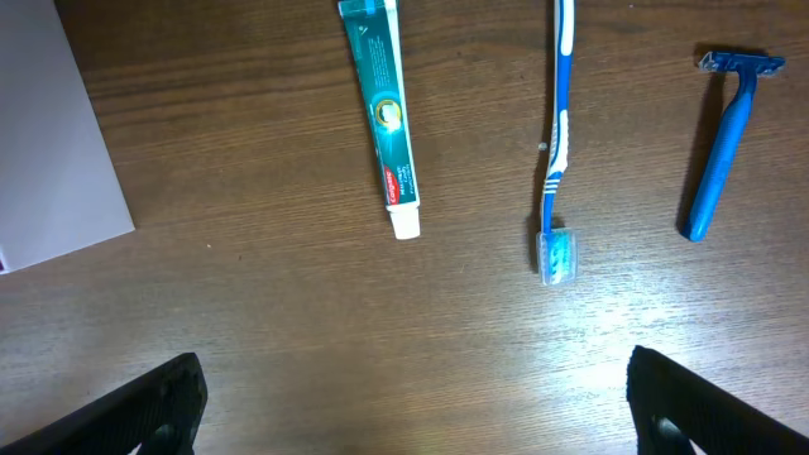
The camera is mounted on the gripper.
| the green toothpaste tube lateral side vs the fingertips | Left |
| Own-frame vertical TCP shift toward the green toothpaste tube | Up |
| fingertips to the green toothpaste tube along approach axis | 184 mm |
